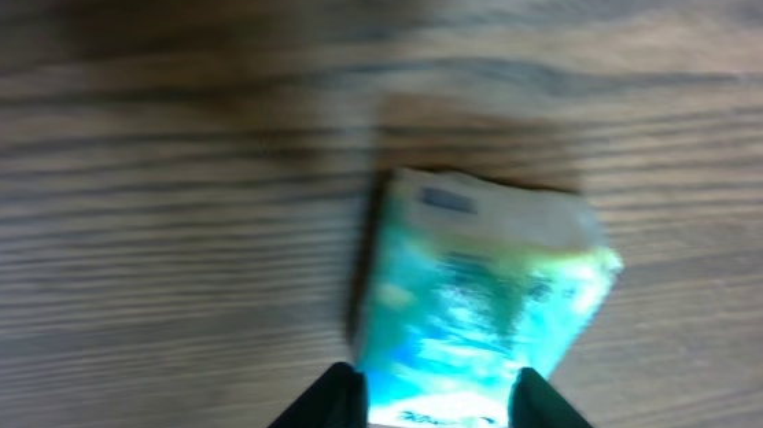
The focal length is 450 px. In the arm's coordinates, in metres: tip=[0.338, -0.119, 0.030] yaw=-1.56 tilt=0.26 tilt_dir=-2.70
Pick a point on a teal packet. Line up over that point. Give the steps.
Teal packet: pixel (496, 264)
Spot straight below the gripper: (426, 344)
Error right in the image ≈ 0.015 m
Error up in the image ≈ 0.020 m
Image right, in the arm's axes = (cos(yaw), sin(yaw)) = (cos(-1.56), sin(-1.56)) = (0.011, -1.000)
Image up, in the arm's axes = (-sin(yaw), cos(yaw)) = (1.000, 0.011)
Move = error right × image right + error up × image up = 0.015 × (0.011, -1.000) + 0.020 × (1.000, 0.011) = (0.020, -0.015) m
Target = tip + move = (0.338, -0.119) + (0.020, -0.015) = (0.358, -0.134) m
Distance to move = √(0.020² + (-0.015)²) = 0.025 m
Lined up to begin with (within 0.02 m)? 0.025 ≥ 0.02, so no
